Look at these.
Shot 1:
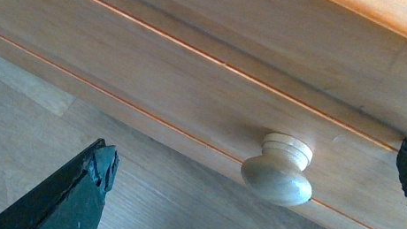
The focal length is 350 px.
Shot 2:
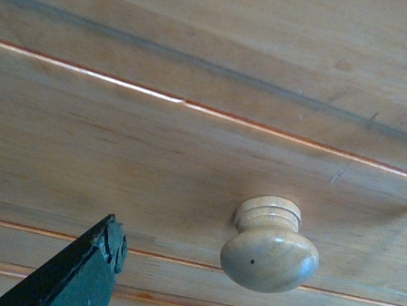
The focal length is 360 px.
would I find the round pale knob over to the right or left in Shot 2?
right

